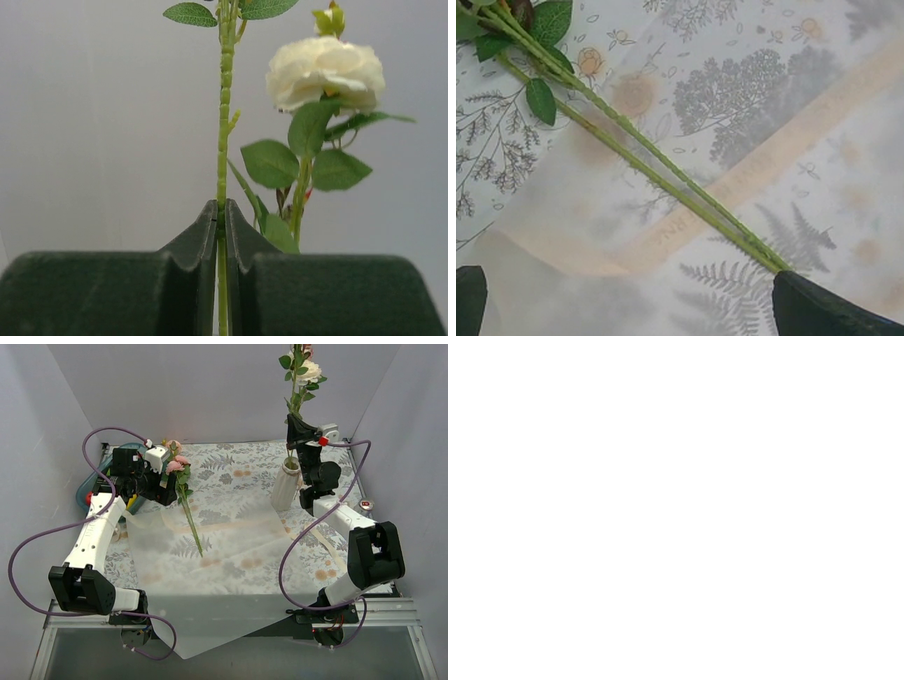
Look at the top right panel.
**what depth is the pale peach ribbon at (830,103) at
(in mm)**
386 millimetres.

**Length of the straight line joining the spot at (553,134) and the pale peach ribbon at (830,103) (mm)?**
207 millimetres.

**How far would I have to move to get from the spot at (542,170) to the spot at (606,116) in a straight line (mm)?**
60 millimetres.

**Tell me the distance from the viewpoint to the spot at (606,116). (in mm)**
356 millimetres.

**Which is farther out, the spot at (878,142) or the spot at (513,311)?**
The spot at (878,142).

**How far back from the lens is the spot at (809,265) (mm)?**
376 millimetres.

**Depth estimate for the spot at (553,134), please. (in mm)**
348 millimetres.

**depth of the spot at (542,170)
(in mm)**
343 millimetres.

